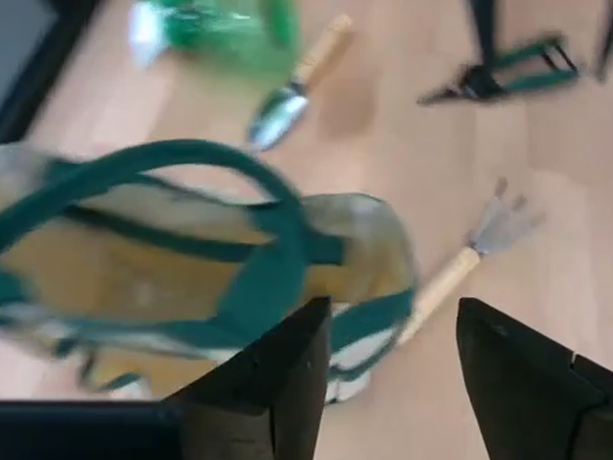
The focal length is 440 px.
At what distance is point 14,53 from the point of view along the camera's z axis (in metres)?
0.445

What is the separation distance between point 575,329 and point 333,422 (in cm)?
18.6

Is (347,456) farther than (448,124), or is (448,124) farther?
(448,124)

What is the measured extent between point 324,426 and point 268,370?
0.791ft

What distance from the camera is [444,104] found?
40.0 centimetres

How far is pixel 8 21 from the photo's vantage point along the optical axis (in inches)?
18.41

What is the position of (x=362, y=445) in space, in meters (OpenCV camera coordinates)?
(0.036, 0.138, 0.276)

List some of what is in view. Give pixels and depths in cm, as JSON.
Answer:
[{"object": "trowel", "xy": [298, 82], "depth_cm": 40.9}]

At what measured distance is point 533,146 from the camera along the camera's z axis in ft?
1.230

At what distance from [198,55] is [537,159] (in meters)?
0.328

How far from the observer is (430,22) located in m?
0.450

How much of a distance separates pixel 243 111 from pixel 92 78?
14.6 cm

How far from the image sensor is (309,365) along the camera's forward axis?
0.076m

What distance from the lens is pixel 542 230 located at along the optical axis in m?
0.338

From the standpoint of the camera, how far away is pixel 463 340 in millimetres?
96

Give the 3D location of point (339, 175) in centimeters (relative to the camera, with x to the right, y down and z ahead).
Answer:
(2.8, -4.5, 37.0)

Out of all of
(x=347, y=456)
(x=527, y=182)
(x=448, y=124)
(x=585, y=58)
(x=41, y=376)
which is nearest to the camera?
(x=347, y=456)
